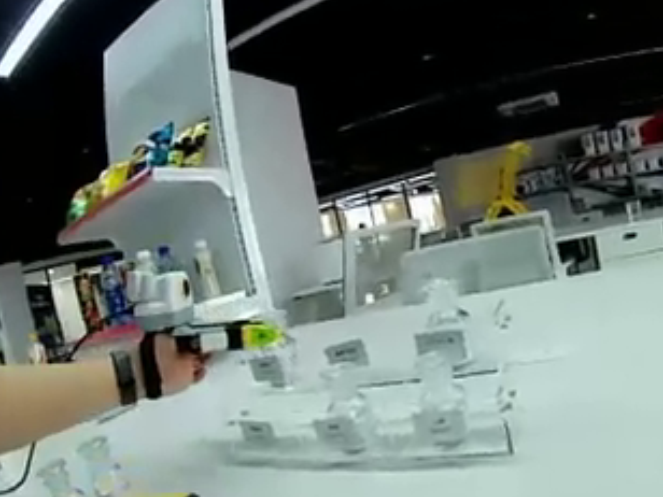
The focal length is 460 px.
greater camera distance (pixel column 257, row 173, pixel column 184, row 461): pixel column 257, row 173
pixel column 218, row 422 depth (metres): 0.68
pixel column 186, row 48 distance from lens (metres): 1.45
